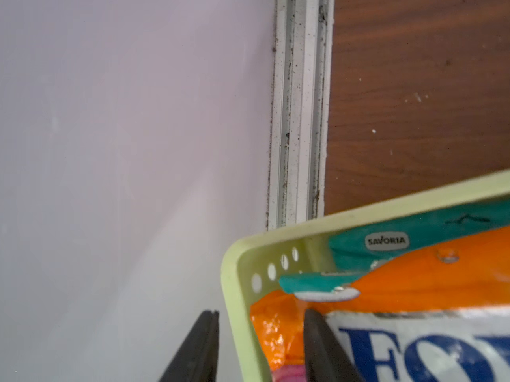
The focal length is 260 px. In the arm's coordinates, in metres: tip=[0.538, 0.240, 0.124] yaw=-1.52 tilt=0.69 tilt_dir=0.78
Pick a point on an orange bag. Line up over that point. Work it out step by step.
Orange bag: at (472, 269)
Going straight down, the gripper lands at: (274, 293)
Gap right in the image ≈ 0.065 m
Gap up in the image ≈ 0.019 m
Image right, in the arm's axes = (cos(yaw), sin(yaw)) = (cos(-1.52), sin(-1.52)) = (0.051, -0.999)
Image up, in the arm's axes = (-sin(yaw), cos(yaw)) = (0.999, 0.051)
Move = gap right · image right + gap up · image up = 0.065 · (0.051, -0.999) + 0.019 · (0.999, 0.051) = (0.022, -0.064) m
New position = tip + move = (0.538, 0.240) + (0.022, -0.064) = (0.560, 0.176) m
Distance to move = √(0.022² + (-0.064)²) = 0.068 m
Already lined up (within 0.02 m)? 0.068 ≥ 0.02, so no
